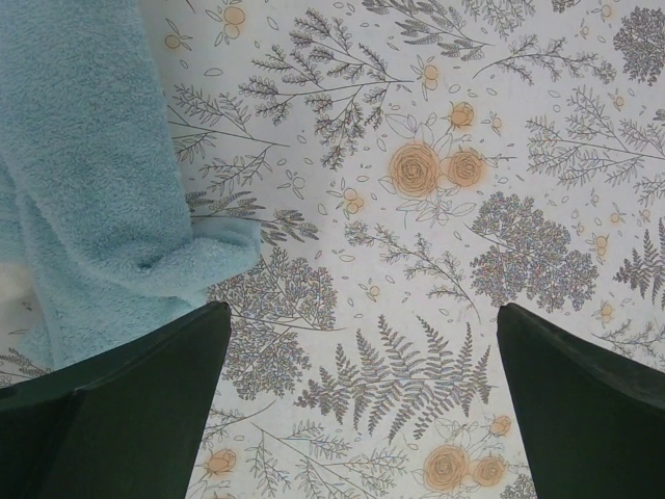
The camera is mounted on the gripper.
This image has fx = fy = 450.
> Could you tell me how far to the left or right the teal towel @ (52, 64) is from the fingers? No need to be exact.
left 14 cm
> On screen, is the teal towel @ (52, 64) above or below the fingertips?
above
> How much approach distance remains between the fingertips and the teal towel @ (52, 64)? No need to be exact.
11 cm
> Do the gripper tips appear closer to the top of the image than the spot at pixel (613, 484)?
yes
